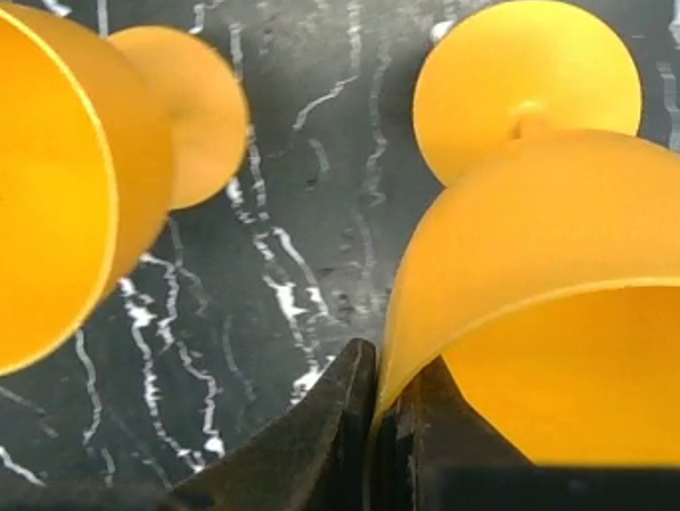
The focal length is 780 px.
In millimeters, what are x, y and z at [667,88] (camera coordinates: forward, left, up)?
(313, -136, 70)

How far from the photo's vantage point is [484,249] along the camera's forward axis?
0.383 feet

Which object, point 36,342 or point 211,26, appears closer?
point 36,342

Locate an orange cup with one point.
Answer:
[625,297]

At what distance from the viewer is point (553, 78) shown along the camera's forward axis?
9.48 inches

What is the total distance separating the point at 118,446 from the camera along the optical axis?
1.224ft

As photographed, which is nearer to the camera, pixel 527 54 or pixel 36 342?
pixel 36 342

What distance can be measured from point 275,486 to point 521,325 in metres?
0.112

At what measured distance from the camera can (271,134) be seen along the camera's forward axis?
33.0cm

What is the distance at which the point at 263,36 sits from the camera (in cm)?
32.1

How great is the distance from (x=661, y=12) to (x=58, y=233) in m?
0.241

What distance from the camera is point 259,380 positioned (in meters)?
0.360

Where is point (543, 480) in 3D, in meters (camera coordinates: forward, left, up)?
(0.034, -0.009, -0.010)

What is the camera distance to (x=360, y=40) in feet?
1.043

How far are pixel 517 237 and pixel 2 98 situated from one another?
0.178 meters

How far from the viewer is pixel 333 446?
0.295ft

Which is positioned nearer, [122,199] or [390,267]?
[122,199]

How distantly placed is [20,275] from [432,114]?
0.436 feet
